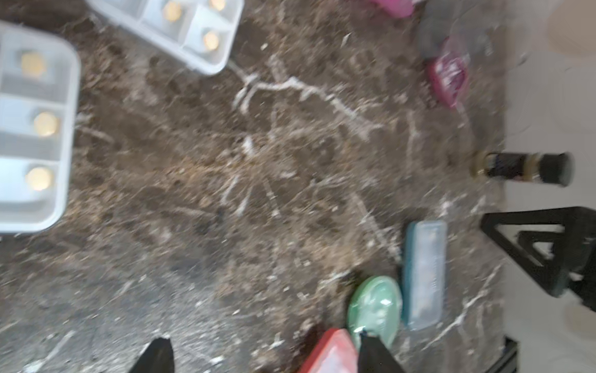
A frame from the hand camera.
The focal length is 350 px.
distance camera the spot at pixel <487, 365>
~61.5cm
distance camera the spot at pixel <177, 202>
~23.2cm
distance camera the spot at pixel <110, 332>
~20.9cm
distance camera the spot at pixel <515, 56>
~64.3cm
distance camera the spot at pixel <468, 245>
~54.3cm
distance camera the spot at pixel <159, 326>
~23.0cm
